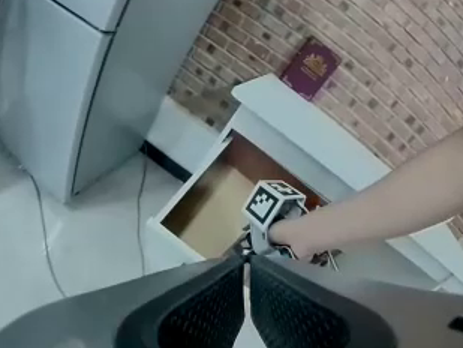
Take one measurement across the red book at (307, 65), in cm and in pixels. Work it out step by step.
True span ~ 16.3 cm
Edge pixels: (294, 55), (326, 80)
Span in the image = sqrt((326 - 294)**2 + (80 - 55)**2) = 41 px
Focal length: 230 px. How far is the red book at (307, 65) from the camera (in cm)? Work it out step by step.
Distance from the camera = focal length * true span / span in the image = 230 * 16.3 / 41 = 91.4 cm
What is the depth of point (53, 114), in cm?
54.0
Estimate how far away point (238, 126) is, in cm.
49.9
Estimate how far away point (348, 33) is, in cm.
81.6
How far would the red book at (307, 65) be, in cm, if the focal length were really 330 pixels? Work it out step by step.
Distance from the camera = focal length * true span / span in the image = 330 * 16.3 / 41 = 131.2 cm
